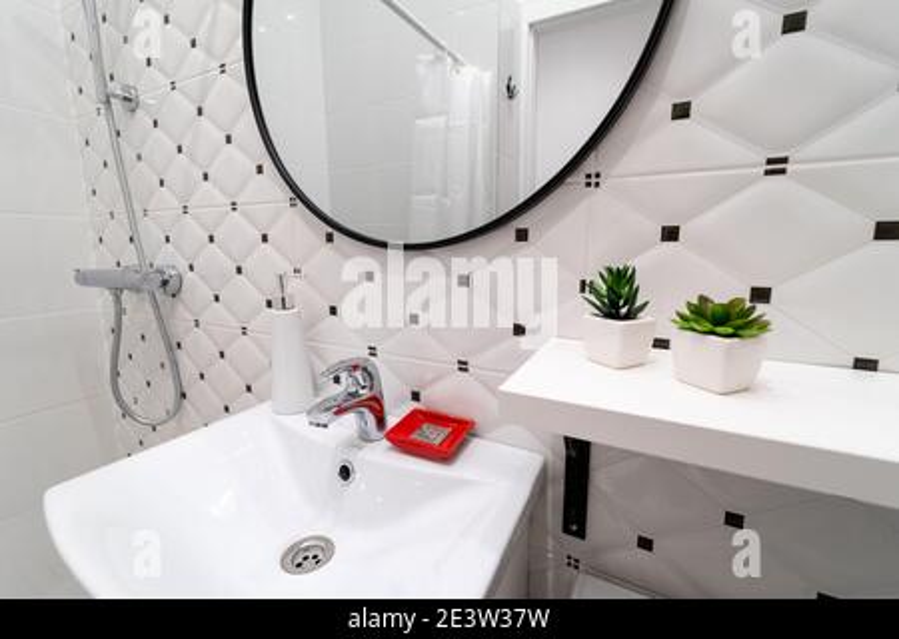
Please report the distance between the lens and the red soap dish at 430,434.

roughly 60 centimetres

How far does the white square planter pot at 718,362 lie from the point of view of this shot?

roughly 39 centimetres

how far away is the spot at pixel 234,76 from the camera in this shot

roughly 72 centimetres

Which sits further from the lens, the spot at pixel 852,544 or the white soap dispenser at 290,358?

the white soap dispenser at 290,358

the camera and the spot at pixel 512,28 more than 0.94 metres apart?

no

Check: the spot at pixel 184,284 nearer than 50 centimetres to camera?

no

